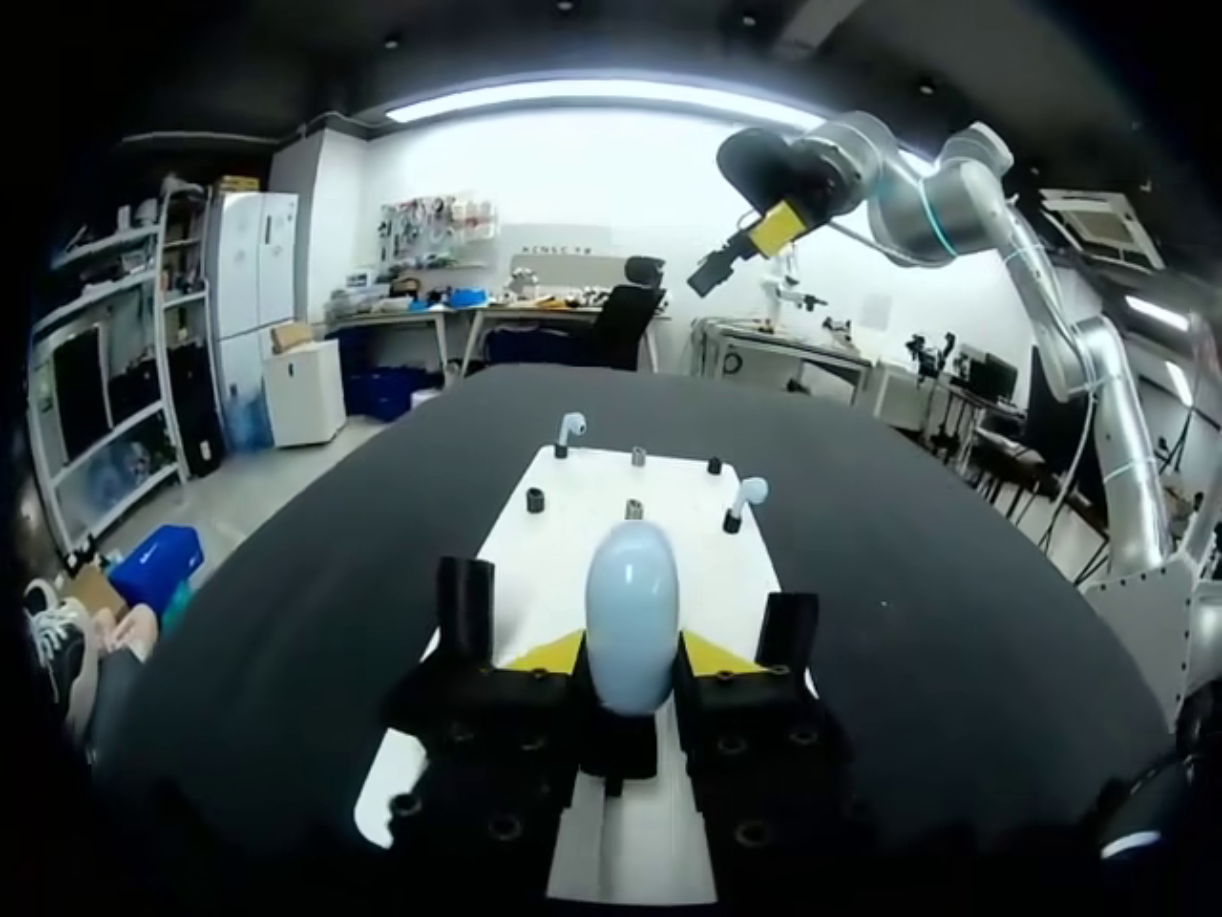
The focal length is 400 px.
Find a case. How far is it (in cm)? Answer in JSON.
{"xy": [632, 608], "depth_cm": 9.2}
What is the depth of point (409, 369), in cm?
247.2
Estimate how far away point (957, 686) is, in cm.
14.0
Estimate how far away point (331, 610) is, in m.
0.150
